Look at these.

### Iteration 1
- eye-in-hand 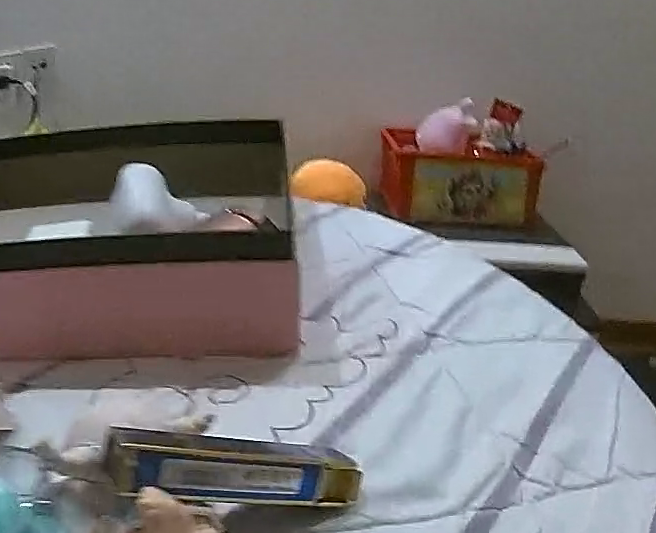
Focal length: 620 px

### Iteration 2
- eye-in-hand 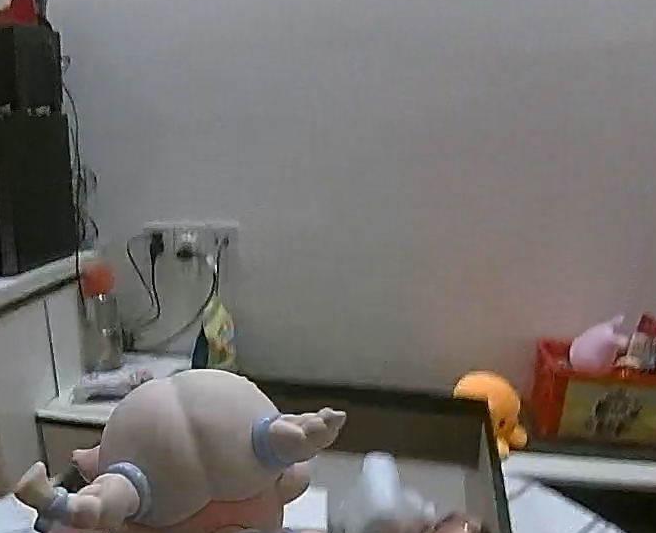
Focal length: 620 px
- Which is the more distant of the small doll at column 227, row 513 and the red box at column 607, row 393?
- The red box.
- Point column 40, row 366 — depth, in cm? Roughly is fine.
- 121 centimetres.
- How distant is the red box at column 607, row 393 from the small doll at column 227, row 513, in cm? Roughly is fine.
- 125 centimetres.
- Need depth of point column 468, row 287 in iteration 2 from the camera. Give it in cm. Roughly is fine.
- 140 centimetres.
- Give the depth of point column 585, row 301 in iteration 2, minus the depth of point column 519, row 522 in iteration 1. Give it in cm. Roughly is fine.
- 118 centimetres.
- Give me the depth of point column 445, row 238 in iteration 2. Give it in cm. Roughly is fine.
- 139 centimetres.
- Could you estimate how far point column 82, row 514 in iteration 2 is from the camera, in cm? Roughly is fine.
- 9 centimetres.
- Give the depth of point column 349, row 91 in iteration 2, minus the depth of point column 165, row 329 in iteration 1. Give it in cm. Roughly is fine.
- 111 centimetres.
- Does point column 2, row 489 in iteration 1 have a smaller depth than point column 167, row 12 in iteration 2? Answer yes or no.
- Yes.
